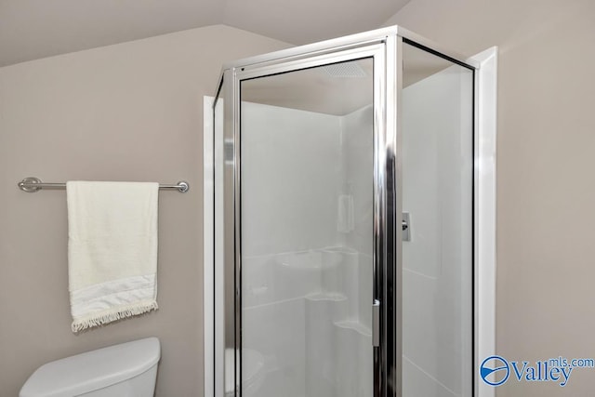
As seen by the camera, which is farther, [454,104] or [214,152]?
[214,152]

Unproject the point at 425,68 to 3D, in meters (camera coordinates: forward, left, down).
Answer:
(0.94, -0.41, -0.42)

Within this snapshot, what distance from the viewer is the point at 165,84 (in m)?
1.34

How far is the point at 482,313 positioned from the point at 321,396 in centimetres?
69

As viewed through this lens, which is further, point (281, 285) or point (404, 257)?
point (281, 285)

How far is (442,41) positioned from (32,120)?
5.46ft

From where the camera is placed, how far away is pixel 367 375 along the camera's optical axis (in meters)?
0.94

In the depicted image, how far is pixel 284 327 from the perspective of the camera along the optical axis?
1.10 m

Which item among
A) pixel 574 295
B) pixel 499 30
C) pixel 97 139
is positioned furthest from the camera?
pixel 97 139

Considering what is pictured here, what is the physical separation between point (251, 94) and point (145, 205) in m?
0.67

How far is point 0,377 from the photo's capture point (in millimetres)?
1116

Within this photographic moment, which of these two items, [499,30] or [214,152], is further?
[214,152]

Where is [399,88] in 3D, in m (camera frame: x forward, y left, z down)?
(0.83, -0.29, -0.31)

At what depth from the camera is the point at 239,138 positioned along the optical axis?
1013 mm

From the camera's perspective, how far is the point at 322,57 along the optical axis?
0.91m

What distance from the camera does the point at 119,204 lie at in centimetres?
120

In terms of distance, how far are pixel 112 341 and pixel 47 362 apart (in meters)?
0.22

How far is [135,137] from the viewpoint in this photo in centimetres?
129

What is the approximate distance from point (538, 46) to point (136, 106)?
4.92ft

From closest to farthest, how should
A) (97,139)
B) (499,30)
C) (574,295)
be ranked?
1. (574,295)
2. (499,30)
3. (97,139)

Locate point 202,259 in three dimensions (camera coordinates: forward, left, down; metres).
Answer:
(1.42, 0.47, 0.30)

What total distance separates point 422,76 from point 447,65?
0.15m

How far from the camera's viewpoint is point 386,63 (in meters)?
0.84
